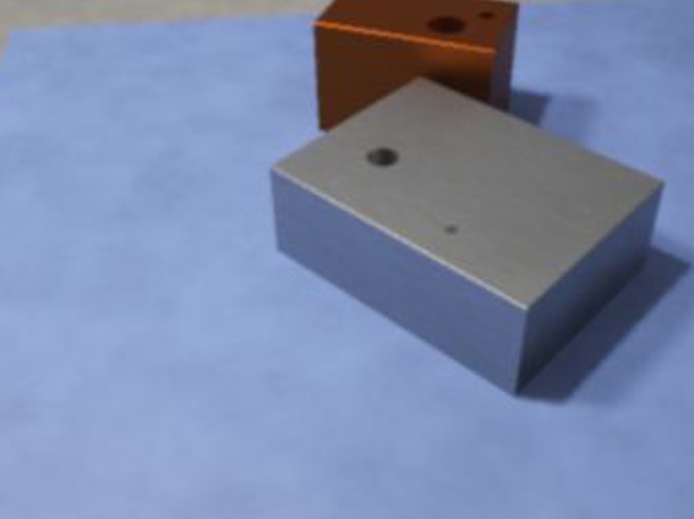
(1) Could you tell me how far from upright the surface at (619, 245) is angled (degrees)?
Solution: 0 degrees.
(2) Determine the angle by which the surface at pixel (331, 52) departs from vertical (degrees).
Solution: 0 degrees.
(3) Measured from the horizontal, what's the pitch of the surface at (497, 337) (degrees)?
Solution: 90 degrees.
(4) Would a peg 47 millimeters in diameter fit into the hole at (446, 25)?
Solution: No.
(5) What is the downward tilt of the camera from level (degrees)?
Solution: 41 degrees.
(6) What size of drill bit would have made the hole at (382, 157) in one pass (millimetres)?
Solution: 17 millimeters.
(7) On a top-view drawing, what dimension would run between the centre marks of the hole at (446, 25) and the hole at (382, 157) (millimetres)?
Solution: 114 millimeters.
